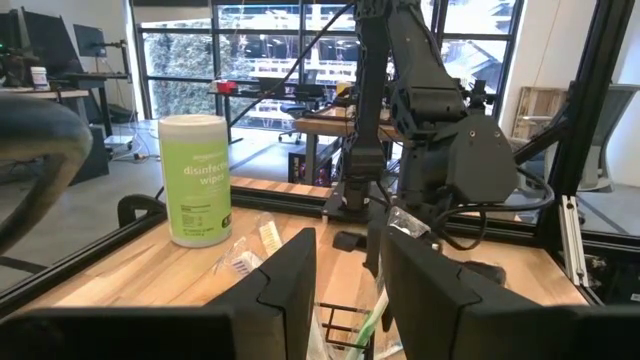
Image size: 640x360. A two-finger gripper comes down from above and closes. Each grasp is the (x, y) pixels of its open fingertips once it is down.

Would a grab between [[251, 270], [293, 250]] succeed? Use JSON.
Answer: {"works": true}

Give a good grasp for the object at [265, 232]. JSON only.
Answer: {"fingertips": [[249, 260], [291, 256]]}

